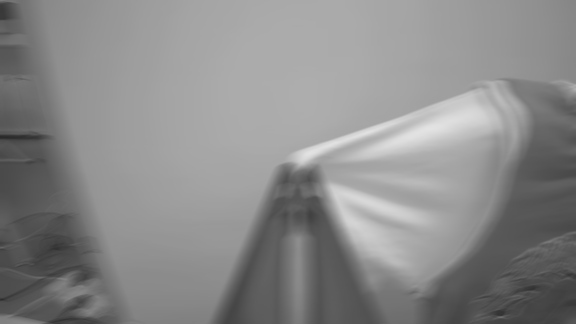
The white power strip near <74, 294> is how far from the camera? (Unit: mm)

678mm

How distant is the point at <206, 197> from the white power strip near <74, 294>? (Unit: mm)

776mm

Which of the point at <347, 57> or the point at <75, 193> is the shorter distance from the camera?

the point at <347, 57>

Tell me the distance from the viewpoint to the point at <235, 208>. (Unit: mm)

324mm

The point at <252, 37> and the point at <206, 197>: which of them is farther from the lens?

the point at <206, 197>

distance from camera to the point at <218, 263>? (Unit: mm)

357mm

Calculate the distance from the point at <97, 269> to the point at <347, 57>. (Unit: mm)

507mm

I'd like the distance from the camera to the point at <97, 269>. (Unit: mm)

360mm

